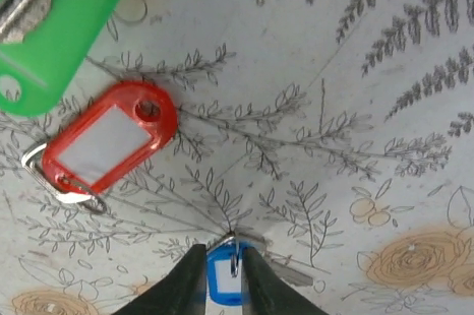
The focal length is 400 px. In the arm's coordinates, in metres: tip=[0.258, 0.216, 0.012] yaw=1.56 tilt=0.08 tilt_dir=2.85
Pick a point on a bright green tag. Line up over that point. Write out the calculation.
Bright green tag: at (44, 61)
Spot straight below the gripper: (223, 236)
Offset right in the picture ≈ -0.041 m
Offset up in the picture ≈ 0.078 m
Picture right, in the arm's axes = (cos(yaw), sin(yaw)) = (cos(1.56), sin(1.56)) = (0.011, 1.000)
Picture up, in the arm's axes = (-sin(yaw), cos(yaw)) = (-1.000, 0.011)
Move = offset right × picture right + offset up × picture up = -0.041 × (0.011, 1.000) + 0.078 × (-1.000, 0.011) = (-0.078, -0.040) m
Goal = tip + move = (0.258, 0.216) + (-0.078, -0.040) = (0.180, 0.176) m
Length of the move = √((-0.078)² + (-0.040)²) = 0.088 m
Lined up before moving (within 0.02 m)? 0.088 ≥ 0.02, so no
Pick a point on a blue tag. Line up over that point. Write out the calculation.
Blue tag: at (225, 289)
Spot straight below the gripper: (223, 236)
Offset right in the picture ≈ 0.000 m
Offset up in the picture ≈ -0.035 m
Picture right, in the arm's axes = (cos(yaw), sin(yaw)) = (cos(1.56), sin(1.56)) = (0.011, 1.000)
Picture up, in the arm's axes = (-sin(yaw), cos(yaw)) = (-1.000, 0.011)
Move = offset right × picture right + offset up × picture up = 0.000 × (0.011, 1.000) + (-0.035) × (-1.000, 0.011) = (0.035, 0.000) m
Goal = tip + move = (0.258, 0.216) + (0.035, 0.000) = (0.293, 0.216) m
Length of the move = √(0.035² + 0.000²) = 0.035 m
Lined up before moving (within 0.02 m)? 0.035 ≥ 0.02, so no
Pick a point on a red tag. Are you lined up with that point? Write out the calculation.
Red tag: at (130, 122)
Spot straight below the gripper: (223, 236)
Offset right in the picture ≈ -0.026 m
Offset up in the picture ≈ 0.056 m
Picture right, in the arm's axes = (cos(yaw), sin(yaw)) = (cos(1.56), sin(1.56)) = (0.011, 1.000)
Picture up, in the arm's axes = (-sin(yaw), cos(yaw)) = (-1.000, 0.011)
Move = offset right × picture right + offset up × picture up = -0.026 × (0.011, 1.000) + 0.056 × (-1.000, 0.011) = (-0.056, -0.025) m
Goal = tip + move = (0.258, 0.216) + (-0.056, -0.025) = (0.202, 0.191) m
Length of the move = √((-0.056)² + (-0.025)²) = 0.061 m
Lined up (within 0.02 m)? 0.061 ≥ 0.02, so no
